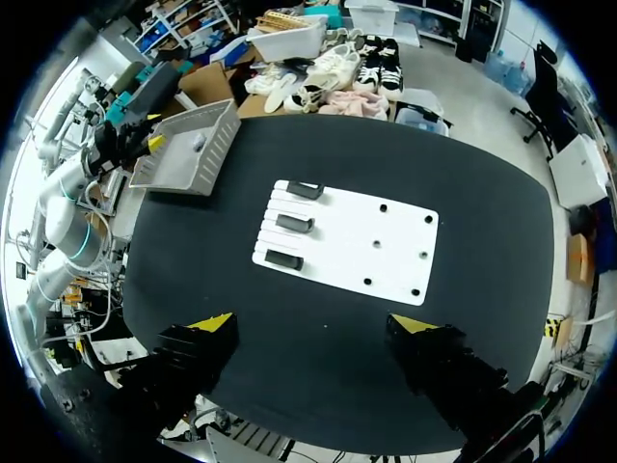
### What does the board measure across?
6.3 in or so.

